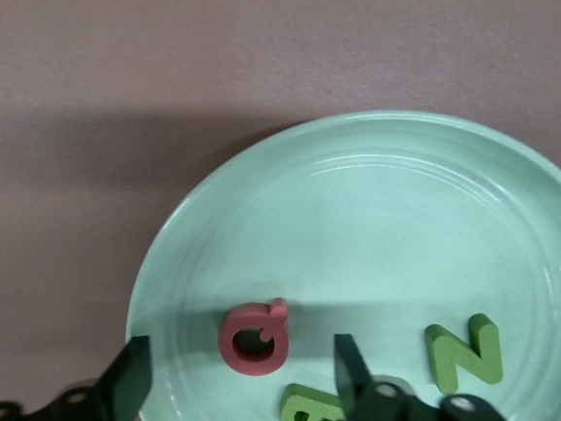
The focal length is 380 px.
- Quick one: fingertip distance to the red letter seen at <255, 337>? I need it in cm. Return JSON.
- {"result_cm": 0.7}
